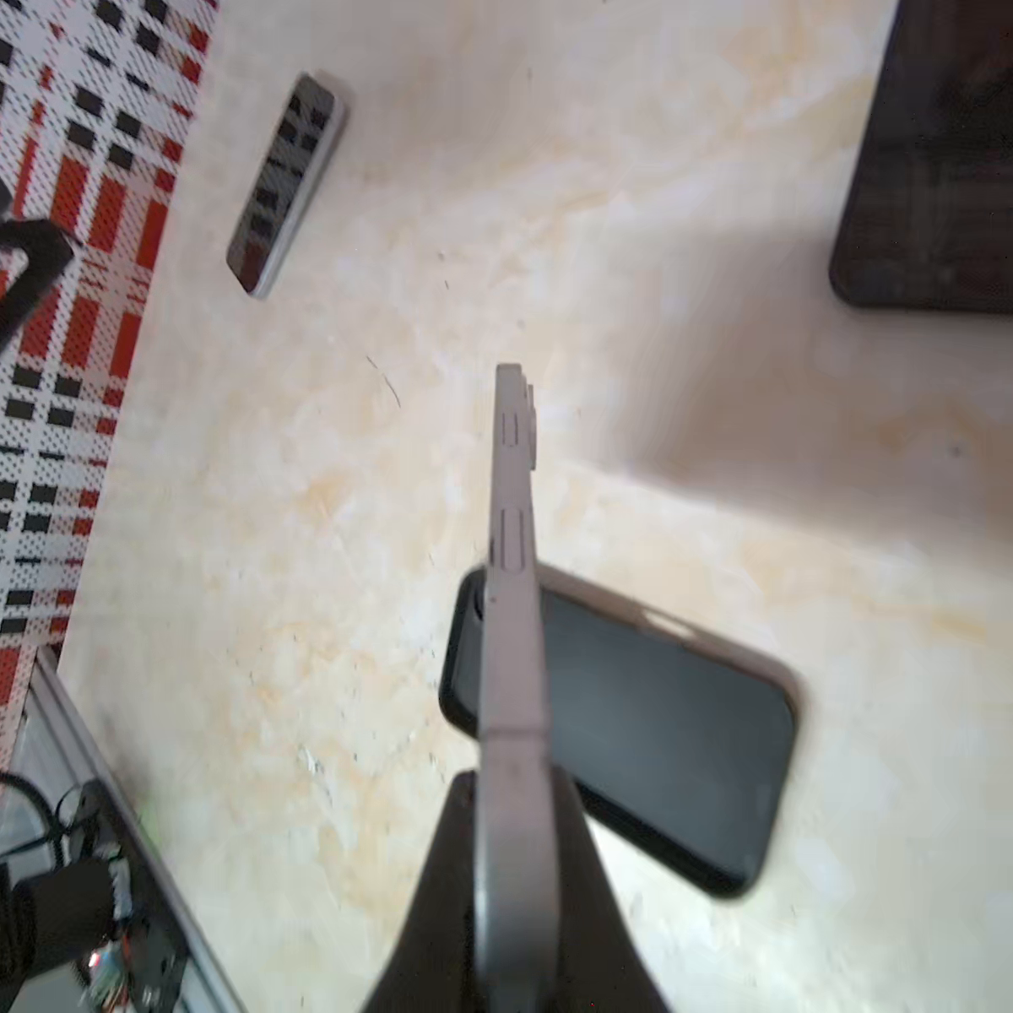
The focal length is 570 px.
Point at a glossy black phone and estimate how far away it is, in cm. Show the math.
Pixel: (671, 729)
Opposite edges: (608, 825), (690, 631)
Span in pixels = √((690 - 608)² + (825 - 631)²) = 211 px
Real span ≈ 8.1 cm
Distance from the camera = focal length · real span / span in pixels = 570 · 8.1 / 211 = 21.9 cm
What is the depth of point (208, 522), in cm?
44.4
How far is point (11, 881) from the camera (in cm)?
38.5
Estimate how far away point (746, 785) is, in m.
0.198
